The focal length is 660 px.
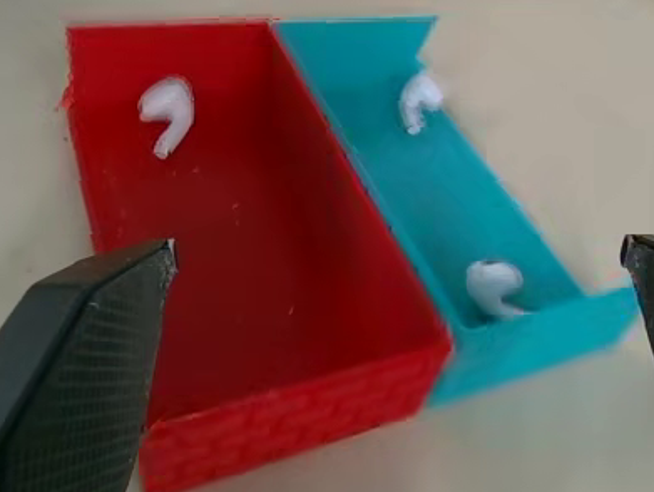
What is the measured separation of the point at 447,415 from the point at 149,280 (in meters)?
0.116

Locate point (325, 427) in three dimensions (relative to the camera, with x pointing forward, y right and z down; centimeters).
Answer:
(16.5, 0.0, 4.4)

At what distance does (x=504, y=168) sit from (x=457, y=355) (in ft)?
0.409

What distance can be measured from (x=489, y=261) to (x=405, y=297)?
0.045 metres

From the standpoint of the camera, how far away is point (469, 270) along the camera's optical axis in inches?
7.99

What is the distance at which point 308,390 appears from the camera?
145mm

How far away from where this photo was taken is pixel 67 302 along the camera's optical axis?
74mm

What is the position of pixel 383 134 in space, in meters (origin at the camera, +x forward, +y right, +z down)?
(0.256, 0.022, -0.044)

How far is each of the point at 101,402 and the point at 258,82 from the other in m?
0.186

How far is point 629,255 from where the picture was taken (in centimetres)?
10.3

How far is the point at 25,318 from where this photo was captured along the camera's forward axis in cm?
7.2

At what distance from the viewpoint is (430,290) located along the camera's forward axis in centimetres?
16.2

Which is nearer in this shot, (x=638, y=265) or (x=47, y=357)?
(x=47, y=357)

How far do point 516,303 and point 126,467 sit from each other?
5.93 inches

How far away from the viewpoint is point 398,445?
17.7 cm

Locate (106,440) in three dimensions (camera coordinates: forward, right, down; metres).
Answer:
(0.077, -0.025, 0.022)

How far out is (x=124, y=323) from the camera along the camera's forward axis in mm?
83

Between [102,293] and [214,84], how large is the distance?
175 mm

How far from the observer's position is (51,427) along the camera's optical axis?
0.215 feet
